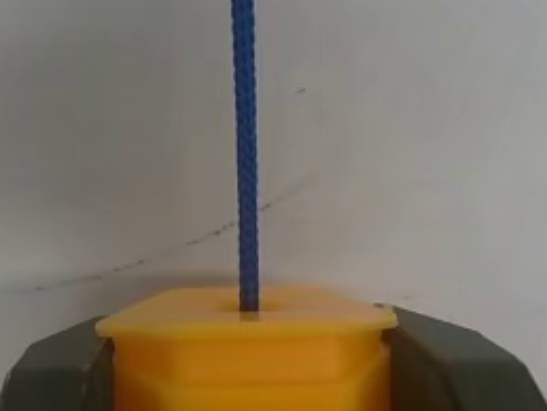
The z-distance from the camera to point 39,276 is 11.5 cm.
The z-distance from the camera to point 389,369 is 8.6 cm.
The z-distance from the camera to point 145,138 is 11.2 cm.
The z-distance from the camera to point 459,58 is 11.5 cm.
